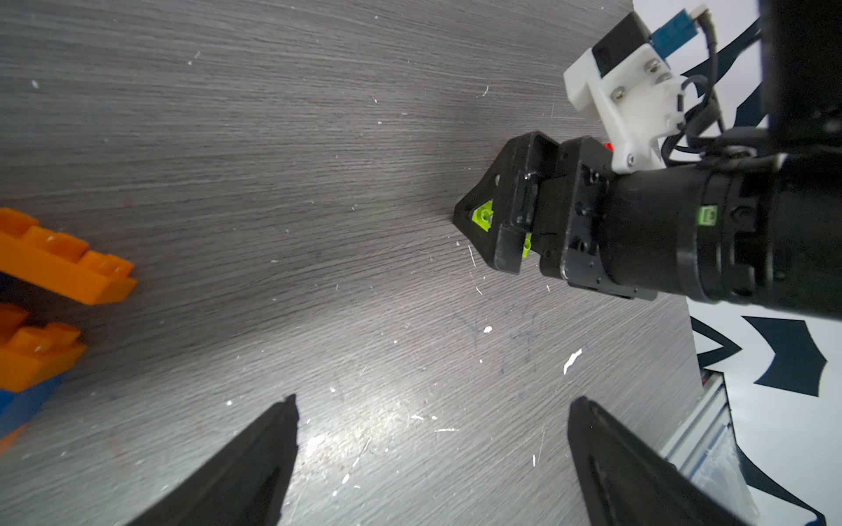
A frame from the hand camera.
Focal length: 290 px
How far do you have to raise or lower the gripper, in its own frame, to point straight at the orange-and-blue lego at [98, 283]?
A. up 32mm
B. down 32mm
A

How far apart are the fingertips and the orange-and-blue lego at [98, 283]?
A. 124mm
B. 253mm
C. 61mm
A

